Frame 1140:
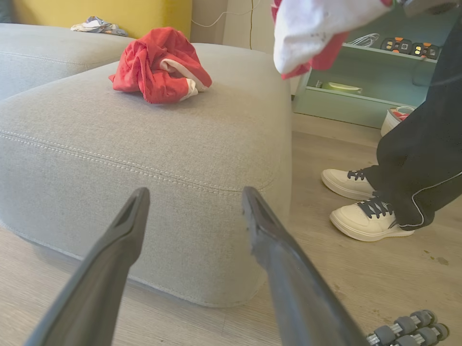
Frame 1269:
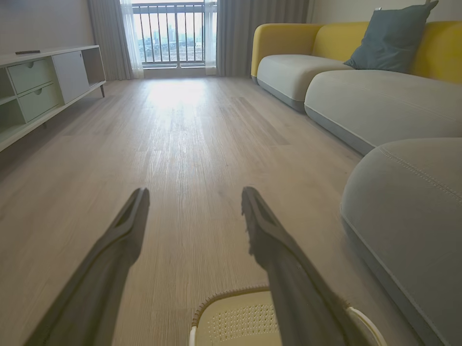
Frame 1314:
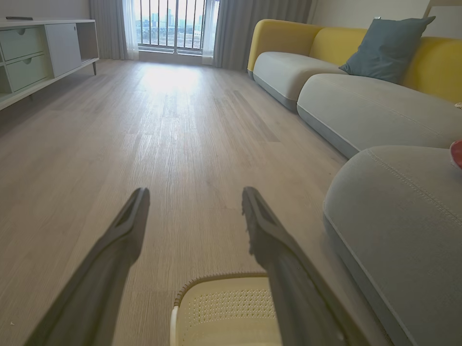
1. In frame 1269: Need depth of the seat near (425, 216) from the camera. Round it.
48 centimetres
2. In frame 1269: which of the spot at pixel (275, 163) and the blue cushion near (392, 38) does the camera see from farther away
the blue cushion near (392, 38)
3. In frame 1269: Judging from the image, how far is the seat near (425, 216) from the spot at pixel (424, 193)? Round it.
4 centimetres
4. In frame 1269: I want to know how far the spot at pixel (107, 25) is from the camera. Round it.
269 centimetres
